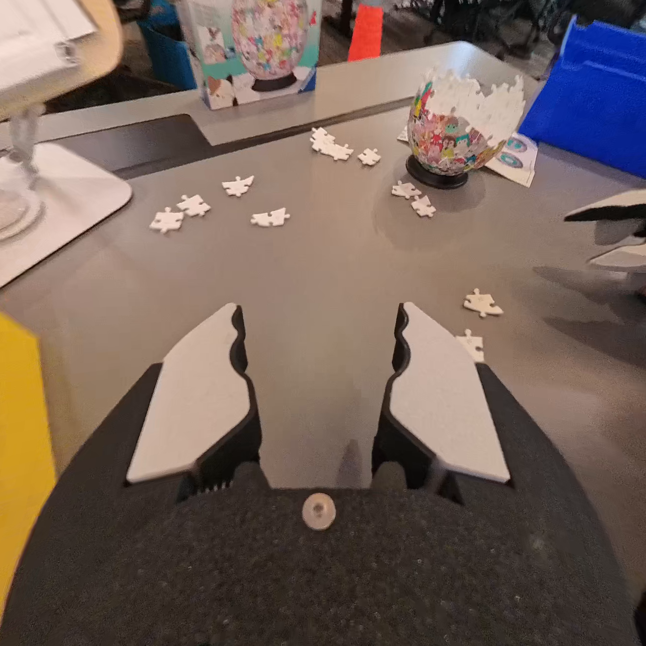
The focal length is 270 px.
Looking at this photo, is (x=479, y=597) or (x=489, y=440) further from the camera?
(x=489, y=440)

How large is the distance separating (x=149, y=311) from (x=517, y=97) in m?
0.471

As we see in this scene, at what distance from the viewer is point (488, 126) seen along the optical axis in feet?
1.011

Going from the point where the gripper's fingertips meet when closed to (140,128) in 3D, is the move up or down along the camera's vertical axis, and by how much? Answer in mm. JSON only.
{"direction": "up", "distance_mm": 267}

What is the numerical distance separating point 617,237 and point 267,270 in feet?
1.225

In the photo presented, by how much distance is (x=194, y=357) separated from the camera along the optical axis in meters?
0.090

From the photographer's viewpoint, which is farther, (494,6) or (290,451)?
(494,6)

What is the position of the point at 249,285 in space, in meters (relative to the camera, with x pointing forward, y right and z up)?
(0.277, -0.075, 0.038)

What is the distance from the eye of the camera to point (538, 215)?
368 mm

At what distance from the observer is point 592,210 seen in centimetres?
26.6

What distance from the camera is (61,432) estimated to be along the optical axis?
0.665ft

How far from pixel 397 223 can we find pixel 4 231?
418 mm

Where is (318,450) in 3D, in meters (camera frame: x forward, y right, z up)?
(0.212, -0.004, -0.099)

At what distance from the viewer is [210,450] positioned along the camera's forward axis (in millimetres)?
63

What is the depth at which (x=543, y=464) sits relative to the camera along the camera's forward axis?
60 millimetres

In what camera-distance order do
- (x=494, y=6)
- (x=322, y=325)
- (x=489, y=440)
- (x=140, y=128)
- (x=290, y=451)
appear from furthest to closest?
(x=494, y=6) > (x=140, y=128) > (x=322, y=325) > (x=290, y=451) > (x=489, y=440)

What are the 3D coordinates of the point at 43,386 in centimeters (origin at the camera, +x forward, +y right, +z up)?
(21.6, -22.3, -5.0)

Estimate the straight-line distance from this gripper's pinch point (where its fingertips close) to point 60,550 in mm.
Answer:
117

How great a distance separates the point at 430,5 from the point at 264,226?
4020 mm

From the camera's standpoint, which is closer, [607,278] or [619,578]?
[619,578]

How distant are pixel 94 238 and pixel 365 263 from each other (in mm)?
292

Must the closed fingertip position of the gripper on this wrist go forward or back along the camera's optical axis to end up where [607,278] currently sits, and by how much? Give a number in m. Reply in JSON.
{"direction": "forward", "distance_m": 0.181}

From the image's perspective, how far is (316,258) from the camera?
0.301 m

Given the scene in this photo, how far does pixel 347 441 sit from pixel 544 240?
0.355 m

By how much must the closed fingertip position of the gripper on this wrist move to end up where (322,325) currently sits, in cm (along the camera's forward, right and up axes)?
(12.0, 0.1, -1.2)

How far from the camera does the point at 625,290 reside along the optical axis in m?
0.317

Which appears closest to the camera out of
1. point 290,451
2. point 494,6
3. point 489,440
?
point 489,440
